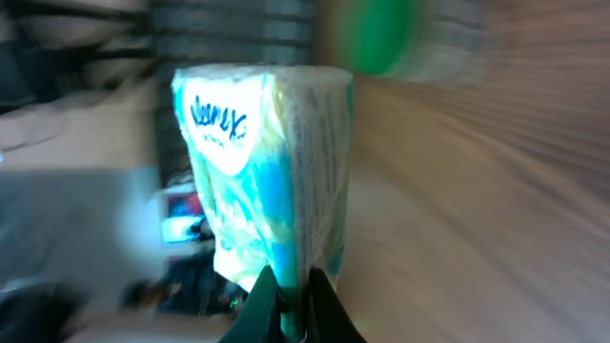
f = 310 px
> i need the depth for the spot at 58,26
229mm
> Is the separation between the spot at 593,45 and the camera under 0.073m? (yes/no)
no
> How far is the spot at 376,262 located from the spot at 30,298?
401mm
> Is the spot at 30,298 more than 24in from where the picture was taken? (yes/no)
no
